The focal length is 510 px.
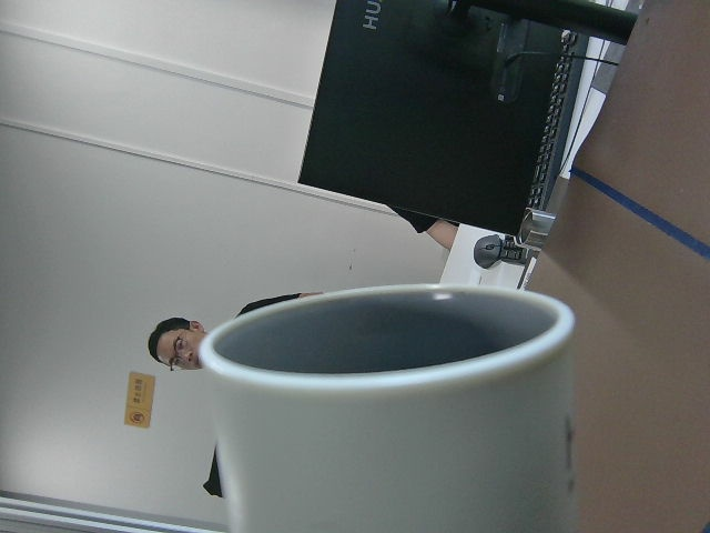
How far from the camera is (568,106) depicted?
0.929 m

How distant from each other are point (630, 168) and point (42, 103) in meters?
2.703

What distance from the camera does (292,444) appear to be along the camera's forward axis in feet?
0.331

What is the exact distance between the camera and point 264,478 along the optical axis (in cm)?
10.6

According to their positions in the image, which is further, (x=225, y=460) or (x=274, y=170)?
(x=274, y=170)

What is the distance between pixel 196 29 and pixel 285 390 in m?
2.621

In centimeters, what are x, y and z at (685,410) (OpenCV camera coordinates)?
(26.4, 11.7, 41.1)

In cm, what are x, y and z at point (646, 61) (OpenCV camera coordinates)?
(32.0, -22.4, 56.4)

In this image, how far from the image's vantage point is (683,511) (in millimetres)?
390

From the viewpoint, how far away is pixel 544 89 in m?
0.717

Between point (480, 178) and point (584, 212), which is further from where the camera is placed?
point (480, 178)

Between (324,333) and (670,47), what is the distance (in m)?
0.552

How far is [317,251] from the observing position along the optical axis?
277.7 cm

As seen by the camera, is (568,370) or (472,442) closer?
(472,442)

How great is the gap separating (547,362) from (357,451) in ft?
0.166

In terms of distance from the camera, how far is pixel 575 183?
2.159ft

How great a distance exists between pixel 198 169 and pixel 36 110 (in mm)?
798

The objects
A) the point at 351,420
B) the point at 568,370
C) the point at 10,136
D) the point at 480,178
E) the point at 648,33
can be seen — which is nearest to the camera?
the point at 351,420

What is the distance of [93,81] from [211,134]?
1.921ft

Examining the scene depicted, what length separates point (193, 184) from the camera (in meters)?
2.622

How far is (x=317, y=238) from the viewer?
2.751m

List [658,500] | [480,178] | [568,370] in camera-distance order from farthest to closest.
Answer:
[480,178] > [658,500] > [568,370]

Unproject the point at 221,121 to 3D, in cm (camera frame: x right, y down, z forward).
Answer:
(-66.1, -70.1, 251.2)
